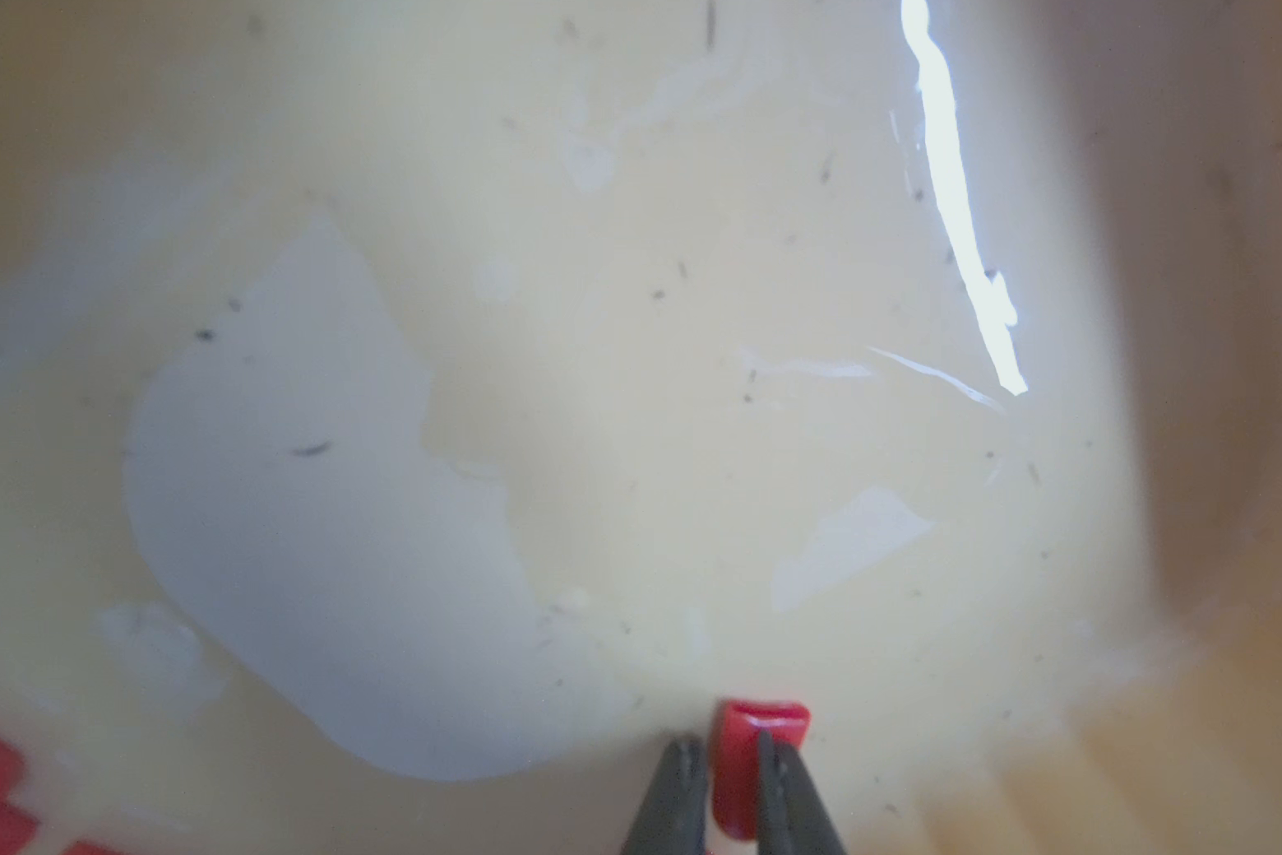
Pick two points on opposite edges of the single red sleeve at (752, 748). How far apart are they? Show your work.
True span ≈ 2.2 cm
Edge pixels: (723, 831), (769, 701)
Span in pixels = √((769 − 723)² + (831 − 701)²) = 138 px
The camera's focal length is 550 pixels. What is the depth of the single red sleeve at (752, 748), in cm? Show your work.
Depth = focal length × true span / span in pixels = 550 × 2.2 / 138 = 8.8 cm
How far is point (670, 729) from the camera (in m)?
0.086
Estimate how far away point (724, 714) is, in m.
0.085
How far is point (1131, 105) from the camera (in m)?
0.063
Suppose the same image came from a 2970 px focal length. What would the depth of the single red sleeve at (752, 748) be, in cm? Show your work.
Depth = focal length × true span / span in pixels = 2970 × 2.2 / 138 = 47.3 cm
